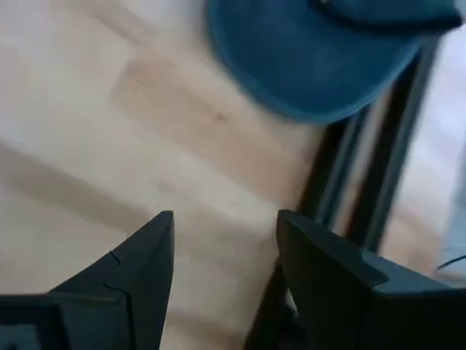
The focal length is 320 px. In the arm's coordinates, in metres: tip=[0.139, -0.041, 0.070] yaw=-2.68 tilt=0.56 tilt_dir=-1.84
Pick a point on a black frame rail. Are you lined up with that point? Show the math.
Black frame rail: pixel (376, 187)
Spot straight below the gripper: (158, 210)
Gap right in the image ~ 0.183 m
Gap up in the image ~ 0.016 m
Image right, in the arm's axes = (cos(yaw), sin(yaw)) = (cos(-2.68), sin(-2.68)) = (-0.895, -0.445)
Image up, in the arm's axes = (-sin(yaw), cos(yaw)) = (0.445, -0.895)
Move = gap right * image right + gap up * image up = 0.183 * (-0.895, -0.445) + 0.016 * (0.445, -0.895) = (-0.157, -0.096) m
New position = tip + move = (0.139, -0.041) + (-0.157, -0.096) = (-0.018, -0.137) m
Length of the move = sqrt((-0.157)**2 + (-0.096)**2) = 0.184 m
Lined up (within 0.02 m)? 0.184 >= 0.02, so no
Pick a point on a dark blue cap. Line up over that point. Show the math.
Dark blue cap: pixel (331, 58)
Spot straight below the gripper: (158, 210)
Gap right in the image ~ 0.126 m
Gap up in the image ~ 0.112 m
Image right, in the arm's axes = (cos(yaw), sin(yaw)) = (cos(-2.68), sin(-2.68)) = (-0.895, -0.445)
Image up, in the arm's axes = (-sin(yaw), cos(yaw)) = (0.445, -0.895)
Move = gap right * image right + gap up * image up = 0.126 * (-0.895, -0.445) + 0.112 * (0.445, -0.895) = (-0.063, -0.156) m
New position = tip + move = (0.139, -0.041) + (-0.063, -0.156) = (0.076, -0.197) m
Length of the move = sqrt((-0.063)**2 + (-0.156)**2) = 0.168 m
Lined up to begin with (within 0.02 m)? 0.168 >= 0.02, so no
